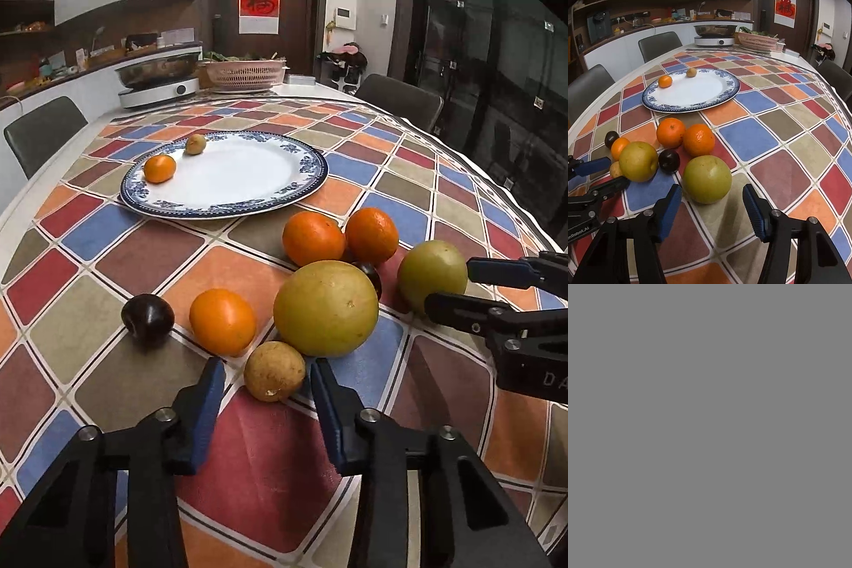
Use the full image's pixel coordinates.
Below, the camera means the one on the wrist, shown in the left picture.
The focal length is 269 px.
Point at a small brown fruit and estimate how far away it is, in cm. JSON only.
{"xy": [275, 370], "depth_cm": 11.1}
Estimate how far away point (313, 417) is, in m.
0.119
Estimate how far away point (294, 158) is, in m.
0.274
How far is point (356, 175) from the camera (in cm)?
27.3
